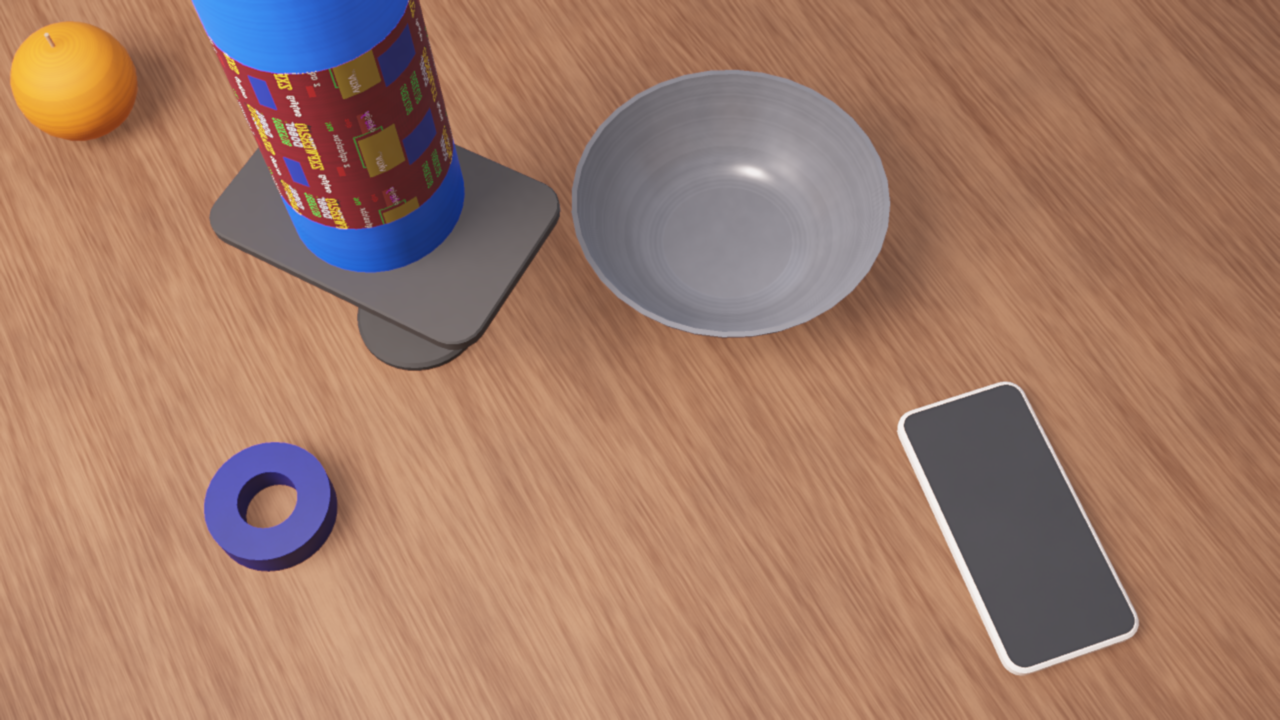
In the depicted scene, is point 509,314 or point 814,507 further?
point 509,314

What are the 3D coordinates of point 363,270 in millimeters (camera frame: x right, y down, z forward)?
(-136, -44, 701)

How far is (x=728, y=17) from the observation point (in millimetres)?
915

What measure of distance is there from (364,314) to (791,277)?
0.807 feet

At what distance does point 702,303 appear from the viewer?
814 mm

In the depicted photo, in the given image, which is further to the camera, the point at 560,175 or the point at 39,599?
the point at 560,175

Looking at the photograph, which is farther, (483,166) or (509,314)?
(509,314)

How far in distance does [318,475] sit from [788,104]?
342 millimetres

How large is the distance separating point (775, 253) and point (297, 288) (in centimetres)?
28.0

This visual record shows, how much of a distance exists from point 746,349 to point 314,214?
263mm

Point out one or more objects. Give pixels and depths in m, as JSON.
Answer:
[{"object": "bowl", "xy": [730, 203], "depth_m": 0.845}]

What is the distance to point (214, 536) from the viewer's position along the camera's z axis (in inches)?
29.26

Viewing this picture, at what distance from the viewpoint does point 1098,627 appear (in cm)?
71.9

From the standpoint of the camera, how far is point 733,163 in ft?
2.799

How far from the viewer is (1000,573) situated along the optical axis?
0.733 meters

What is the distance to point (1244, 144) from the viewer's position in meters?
0.859

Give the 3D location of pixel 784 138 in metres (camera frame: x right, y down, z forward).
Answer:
(0.086, -0.131, 0.842)

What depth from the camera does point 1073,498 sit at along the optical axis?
75.0 cm
